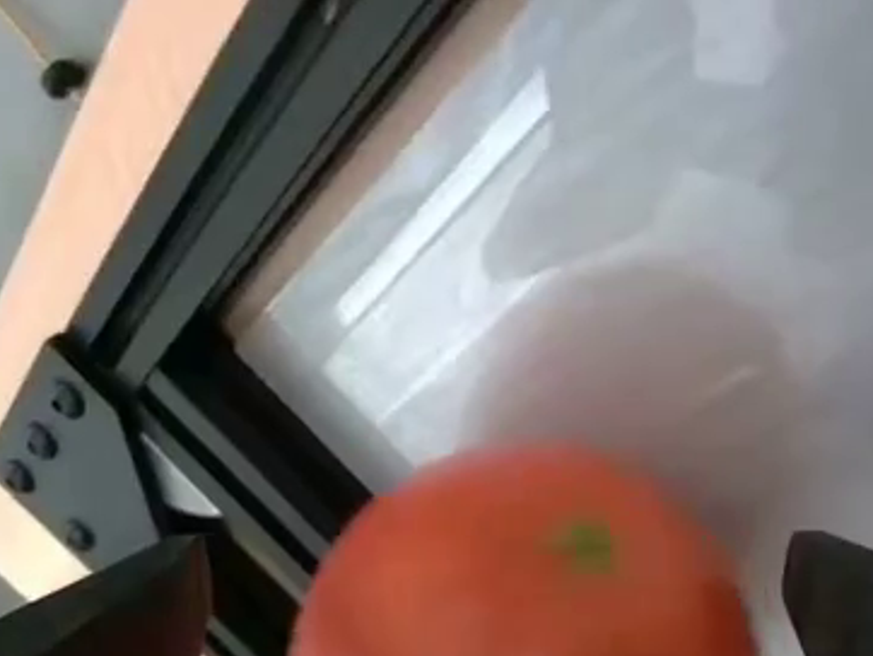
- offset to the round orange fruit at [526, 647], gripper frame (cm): right by 0.3, then down by 0.2, then back by 1.4
